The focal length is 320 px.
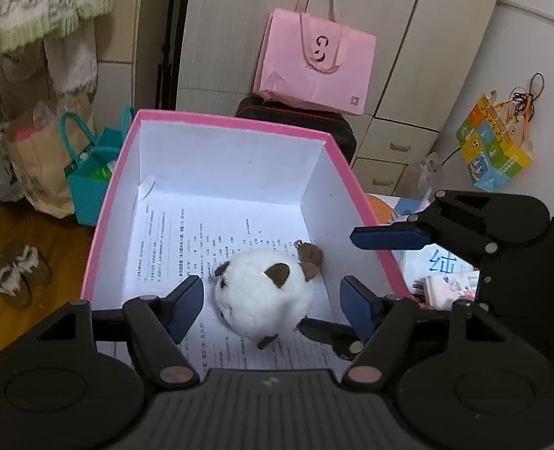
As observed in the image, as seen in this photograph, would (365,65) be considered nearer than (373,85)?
Yes

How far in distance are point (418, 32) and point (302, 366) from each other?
1.07 m

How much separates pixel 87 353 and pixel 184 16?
95.9cm

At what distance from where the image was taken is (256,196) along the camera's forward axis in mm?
380

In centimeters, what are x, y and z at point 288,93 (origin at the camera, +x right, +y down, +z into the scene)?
(3.3, -35.8, 82.1)

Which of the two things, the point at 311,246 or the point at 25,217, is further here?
the point at 25,217

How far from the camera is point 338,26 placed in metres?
0.77

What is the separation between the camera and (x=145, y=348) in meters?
0.07

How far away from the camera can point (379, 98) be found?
3.388 ft

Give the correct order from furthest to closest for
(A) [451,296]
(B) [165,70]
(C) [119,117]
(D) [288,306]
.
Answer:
(C) [119,117]
(B) [165,70]
(A) [451,296]
(D) [288,306]

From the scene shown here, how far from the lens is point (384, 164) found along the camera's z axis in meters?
1.27

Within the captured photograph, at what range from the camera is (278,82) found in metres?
0.81

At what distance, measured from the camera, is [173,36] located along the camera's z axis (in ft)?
2.74

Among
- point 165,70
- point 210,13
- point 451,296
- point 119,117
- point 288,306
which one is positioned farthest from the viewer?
point 119,117

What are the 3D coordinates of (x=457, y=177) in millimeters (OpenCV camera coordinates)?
(699, -173, 1087)

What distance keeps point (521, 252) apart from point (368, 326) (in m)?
0.10

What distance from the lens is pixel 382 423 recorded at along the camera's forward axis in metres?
0.04

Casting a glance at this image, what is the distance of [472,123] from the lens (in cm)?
89.1

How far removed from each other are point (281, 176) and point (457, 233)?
23.0 centimetres

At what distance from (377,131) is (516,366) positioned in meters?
1.20

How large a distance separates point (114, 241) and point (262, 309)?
120 mm

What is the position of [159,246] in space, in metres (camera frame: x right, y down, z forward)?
(-0.117, 0.023, 0.305)

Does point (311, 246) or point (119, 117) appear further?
point (119, 117)
